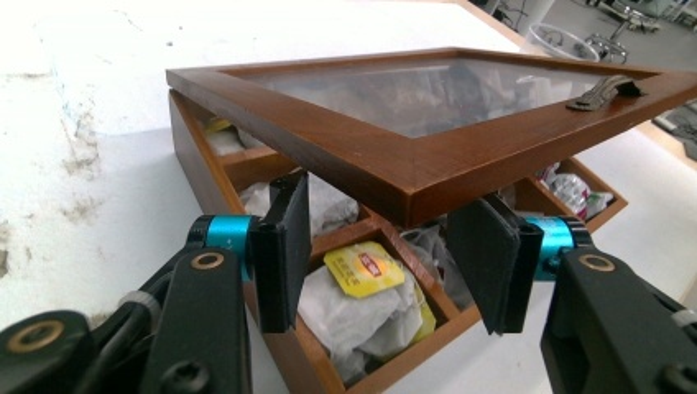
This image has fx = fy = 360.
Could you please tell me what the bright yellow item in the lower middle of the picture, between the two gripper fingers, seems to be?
A tea bag tag
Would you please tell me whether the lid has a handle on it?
Yes, it does.
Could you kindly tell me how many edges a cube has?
Twelve edges
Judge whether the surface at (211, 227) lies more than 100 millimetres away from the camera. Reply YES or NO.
NO
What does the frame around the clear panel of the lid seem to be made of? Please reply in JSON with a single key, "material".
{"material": "wood"}
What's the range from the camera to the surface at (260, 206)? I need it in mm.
approx. 181 millimetres
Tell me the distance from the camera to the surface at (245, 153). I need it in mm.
approx. 190 millimetres
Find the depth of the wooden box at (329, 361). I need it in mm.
approx. 131 millimetres
